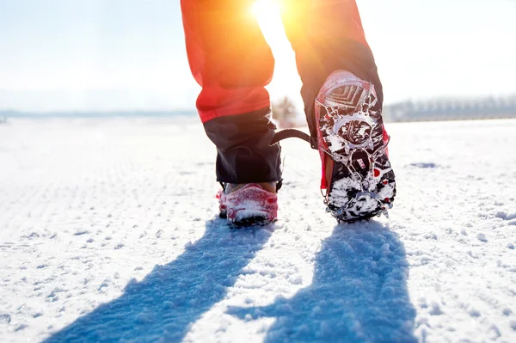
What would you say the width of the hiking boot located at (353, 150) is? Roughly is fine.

12 centimetres.

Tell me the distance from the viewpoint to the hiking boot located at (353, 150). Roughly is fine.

97 centimetres.

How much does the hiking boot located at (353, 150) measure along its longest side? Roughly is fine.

26 centimetres.

